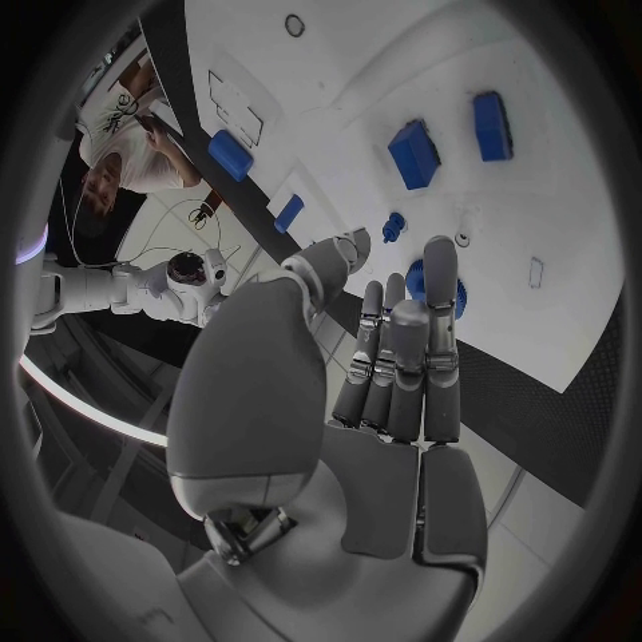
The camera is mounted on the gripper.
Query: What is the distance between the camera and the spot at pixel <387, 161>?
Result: Approximately 3.5 in.
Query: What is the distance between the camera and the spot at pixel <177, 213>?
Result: Approximately 37.4 in.
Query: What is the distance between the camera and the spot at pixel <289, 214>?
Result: Approximately 7.3 in.
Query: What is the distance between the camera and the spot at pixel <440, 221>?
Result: Approximately 4.0 in.
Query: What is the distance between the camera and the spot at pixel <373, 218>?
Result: Approximately 6.0 in.
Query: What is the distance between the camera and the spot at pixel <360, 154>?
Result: Approximately 3.9 in.
